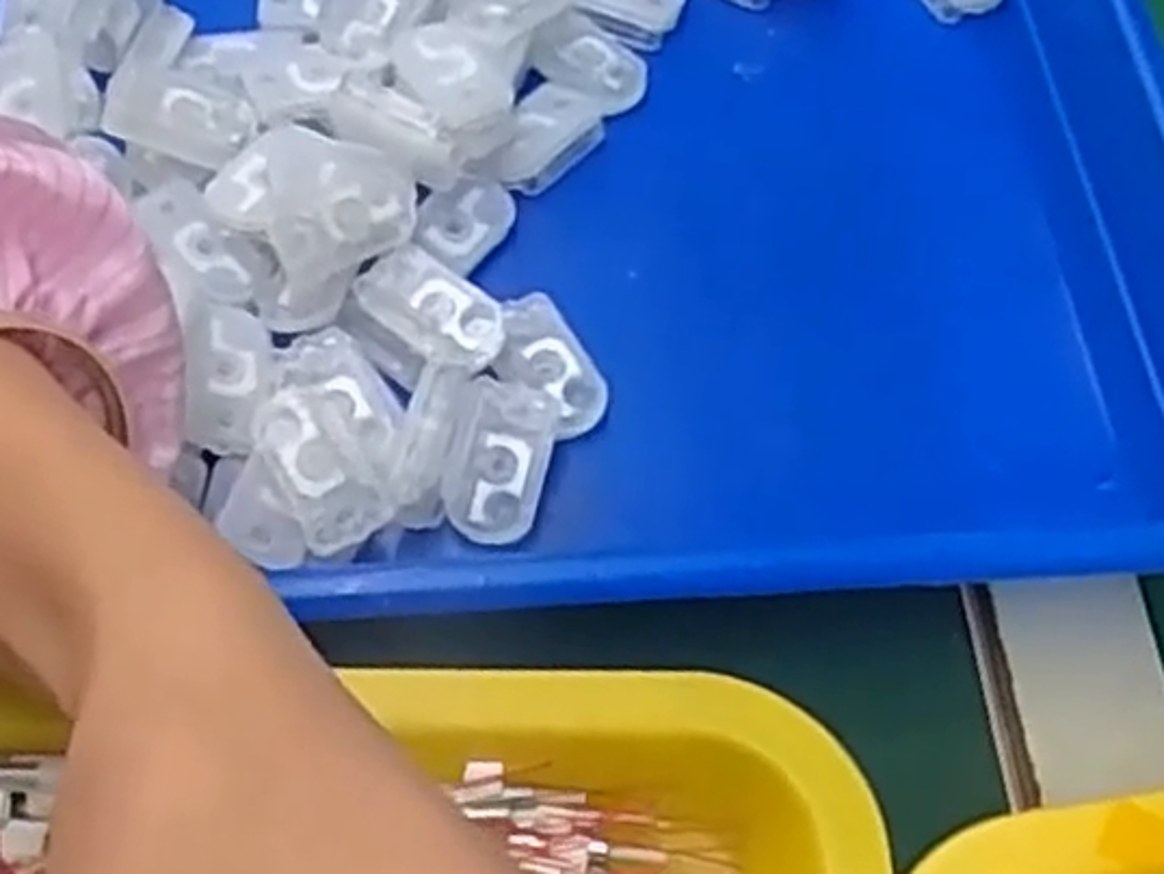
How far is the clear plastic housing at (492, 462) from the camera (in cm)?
33.2
